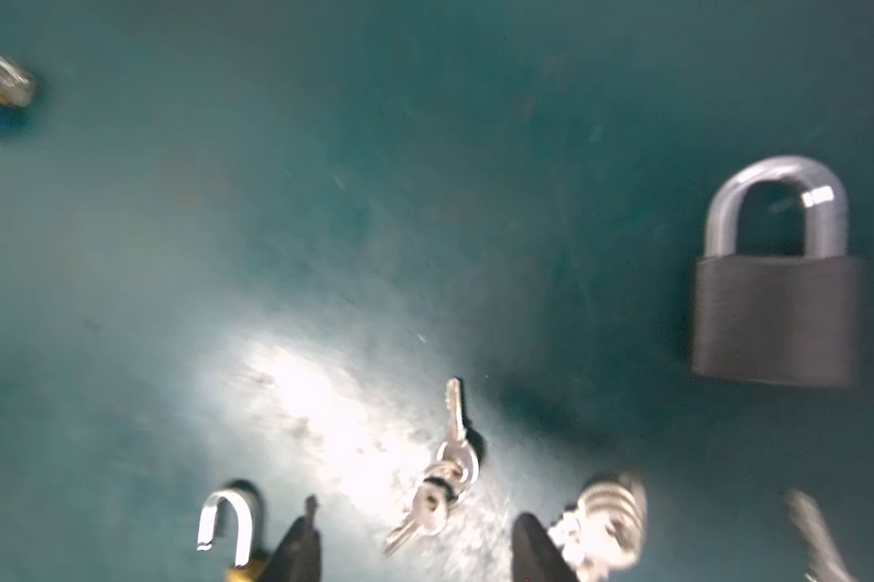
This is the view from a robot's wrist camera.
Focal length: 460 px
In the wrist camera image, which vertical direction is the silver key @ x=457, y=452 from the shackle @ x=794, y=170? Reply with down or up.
Down.
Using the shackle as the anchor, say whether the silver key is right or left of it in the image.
Left.
